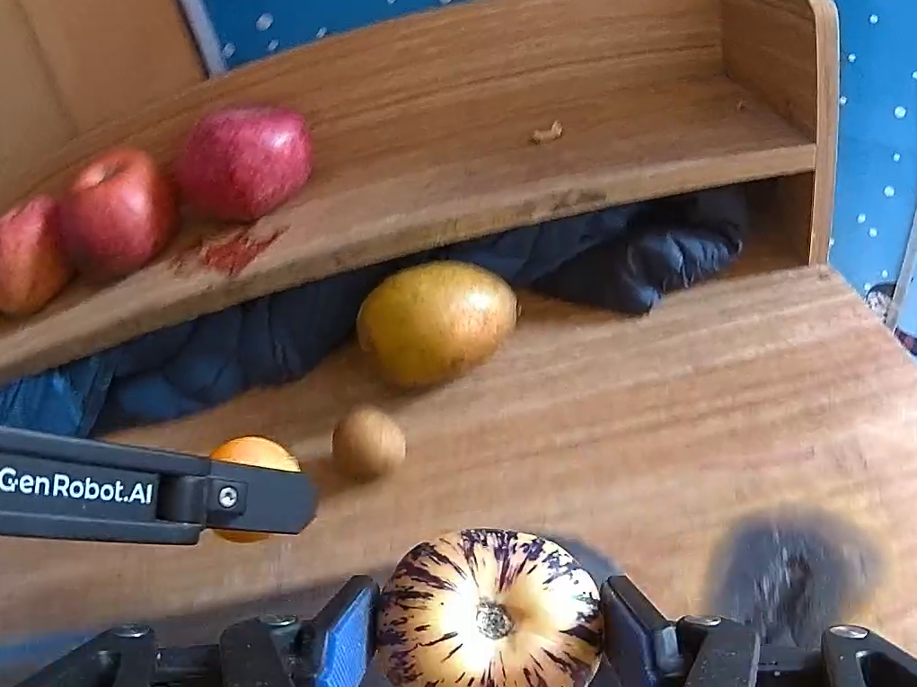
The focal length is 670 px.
To lose sight of the dark blue cloth seen at column 619, row 258 as quickly as possible by panning, which way should the camera go, right or left?
left
Of two statements, 'the dark blue cloth seen at column 619, row 258 is left of the centre' and 'the dark blue cloth seen at column 619, row 258 is right of the centre', which is false, the first or the second?
the first
